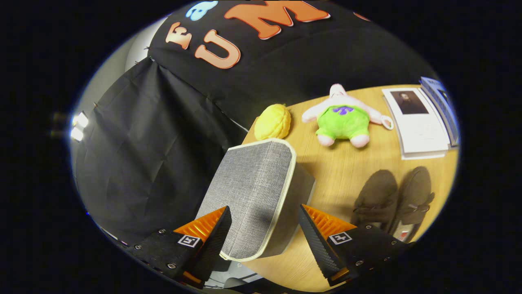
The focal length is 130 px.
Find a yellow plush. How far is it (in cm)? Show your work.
Position in the image: (272, 121)
Endpoints: (253, 123), (291, 120)
Apparent size = √((291 - 253)² + (123 - 120)²) = 38 px
True size ≈ 14.9 cm
Distance from the camera = focal length × true size / apparent size = 130 × 14.9 / 38 = 51.0 cm
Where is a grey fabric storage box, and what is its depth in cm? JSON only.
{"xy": [252, 192], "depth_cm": 21.1}
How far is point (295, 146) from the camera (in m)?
0.463
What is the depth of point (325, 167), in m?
0.339
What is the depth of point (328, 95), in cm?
54.6
